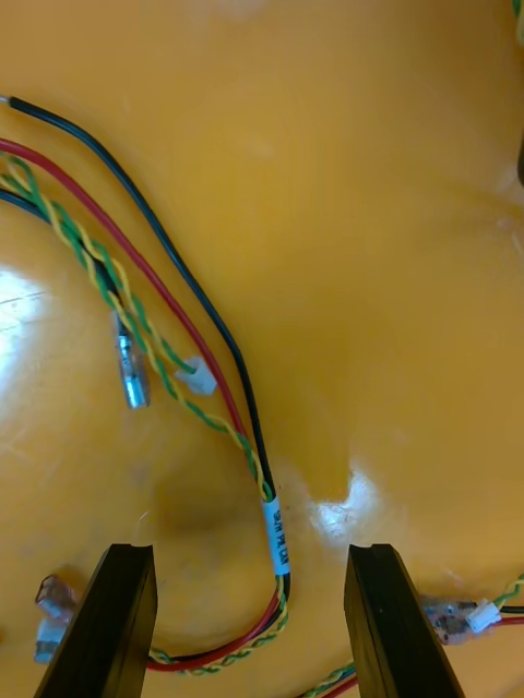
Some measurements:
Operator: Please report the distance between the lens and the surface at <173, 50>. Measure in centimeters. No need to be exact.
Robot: 7 cm
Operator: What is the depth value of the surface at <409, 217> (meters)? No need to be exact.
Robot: 0.09 m
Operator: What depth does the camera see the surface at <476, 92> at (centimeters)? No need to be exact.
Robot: 8 cm
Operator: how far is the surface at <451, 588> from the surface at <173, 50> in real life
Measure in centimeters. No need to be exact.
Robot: 16 cm
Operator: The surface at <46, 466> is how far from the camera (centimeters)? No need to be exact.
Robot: 10 cm
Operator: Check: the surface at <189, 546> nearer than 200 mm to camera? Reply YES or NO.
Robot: YES
